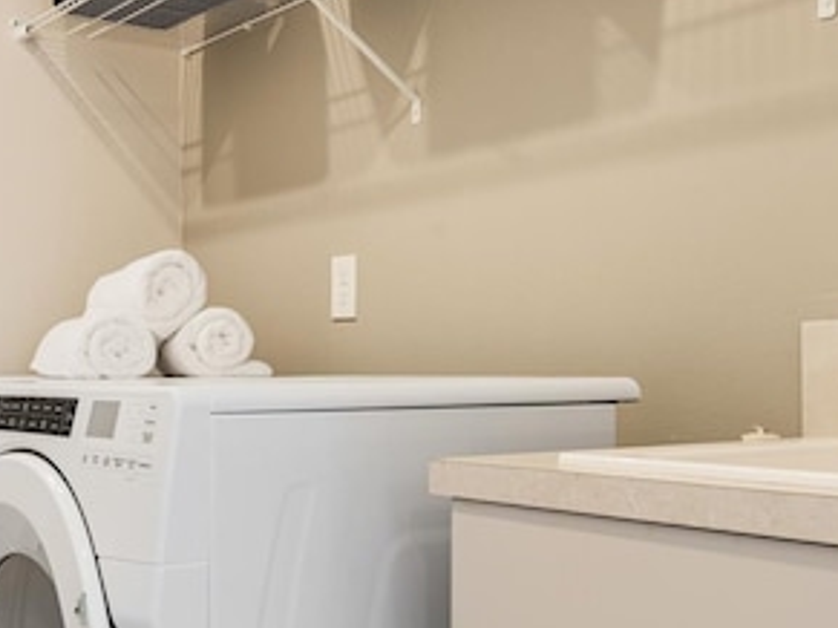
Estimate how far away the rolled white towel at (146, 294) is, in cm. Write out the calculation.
Endpoints: (86, 295), (207, 294)
True size ≈ 19.6 cm
Size in pixels = √((207 − 86)² + (295 − 294)²) = 121 px
Focal length ≈ 1220 px
Distance from the camera = focal length × true size / size in pixels = 1220 × 19.6 / 121 = 197.6 cm
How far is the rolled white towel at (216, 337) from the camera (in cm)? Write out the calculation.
Endpoints: (162, 370), (271, 367)
True size ≈ 17.6 cm
Size in pixels = √((271 − 162)² + (370 − 367)²) = 109 px
Distance from the camera = focal length × true size / size in pixels = 1220 × 17.6 / 109 = 197.0 cm
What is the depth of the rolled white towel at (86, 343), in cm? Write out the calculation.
Endpoints: (36, 347), (158, 346)
True size ≈ 19.3 cm
Size in pixels = √((158 − 36)² + (347 − 346)²) = 122 px
Distance from the camera = focal length × true size / size in pixels = 1220 × 19.3 / 122 = 193.0 cm
